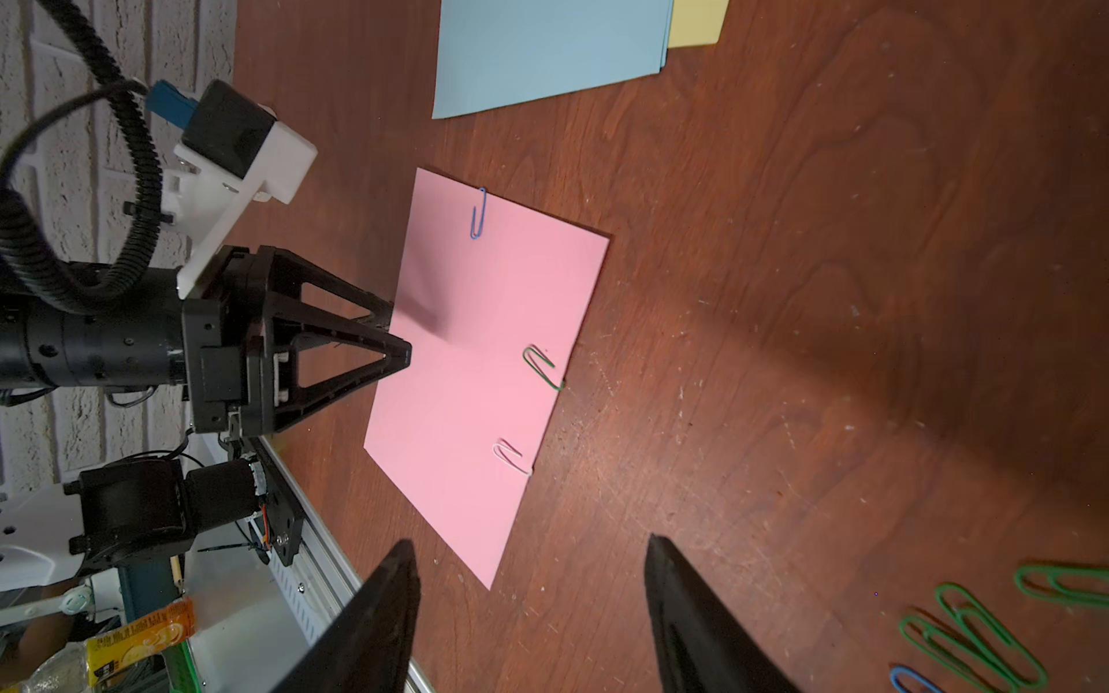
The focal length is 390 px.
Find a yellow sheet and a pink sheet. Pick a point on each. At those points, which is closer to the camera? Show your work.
Yellow sheet: pixel (687, 34), depth: about 15.3 cm
Pink sheet: pixel (494, 294), depth: about 22.2 cm
Comparison: 15.3 < 22.2
Closer to the camera: yellow sheet
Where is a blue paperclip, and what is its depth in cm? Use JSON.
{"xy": [475, 237], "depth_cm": 22.8}
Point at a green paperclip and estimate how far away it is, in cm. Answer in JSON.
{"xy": [533, 350], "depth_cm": 20.8}
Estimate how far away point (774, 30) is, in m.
0.136
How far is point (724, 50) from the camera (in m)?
0.145
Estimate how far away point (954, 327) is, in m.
0.114
